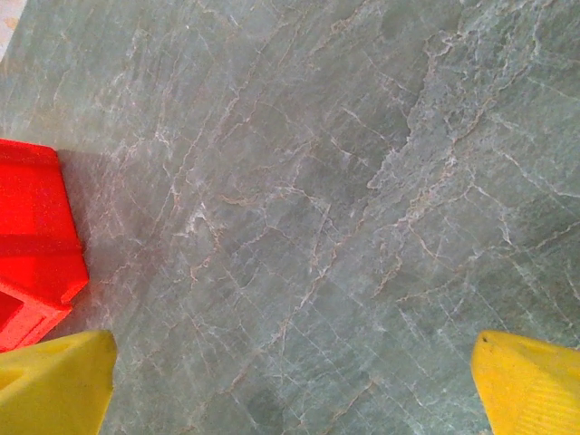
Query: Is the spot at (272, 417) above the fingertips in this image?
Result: No
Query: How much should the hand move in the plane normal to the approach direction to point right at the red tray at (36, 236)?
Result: 202 mm to the left / 63 mm down
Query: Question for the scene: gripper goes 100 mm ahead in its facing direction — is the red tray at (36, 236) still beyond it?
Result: Yes
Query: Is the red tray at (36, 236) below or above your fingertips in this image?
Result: Above
